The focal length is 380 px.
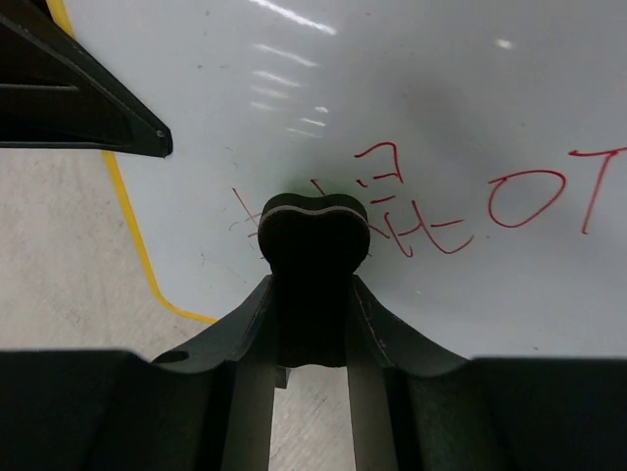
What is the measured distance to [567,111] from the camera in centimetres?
12.9

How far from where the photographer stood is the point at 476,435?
0.03 metres

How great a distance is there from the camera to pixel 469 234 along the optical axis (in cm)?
16.2

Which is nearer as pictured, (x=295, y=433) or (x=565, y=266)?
(x=565, y=266)

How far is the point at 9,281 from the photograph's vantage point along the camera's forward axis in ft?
0.89

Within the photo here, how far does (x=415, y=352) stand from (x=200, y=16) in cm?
12.9

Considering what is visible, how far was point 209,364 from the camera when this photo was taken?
66 millimetres

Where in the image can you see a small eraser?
[312,231]

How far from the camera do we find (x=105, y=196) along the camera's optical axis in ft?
0.89

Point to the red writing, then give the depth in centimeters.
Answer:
(428, 229), 16.4 centimeters

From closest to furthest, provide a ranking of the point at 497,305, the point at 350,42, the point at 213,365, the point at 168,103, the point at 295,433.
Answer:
1. the point at 213,365
2. the point at 350,42
3. the point at 168,103
4. the point at 497,305
5. the point at 295,433

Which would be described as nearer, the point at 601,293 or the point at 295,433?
the point at 601,293

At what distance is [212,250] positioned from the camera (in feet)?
0.64

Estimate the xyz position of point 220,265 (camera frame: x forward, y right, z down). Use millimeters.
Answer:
(200, -49, 13)

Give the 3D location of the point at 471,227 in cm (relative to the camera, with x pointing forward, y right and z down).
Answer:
(16.0, 6.6, -0.6)

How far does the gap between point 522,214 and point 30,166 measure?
0.32 metres

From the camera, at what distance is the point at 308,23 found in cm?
12.8
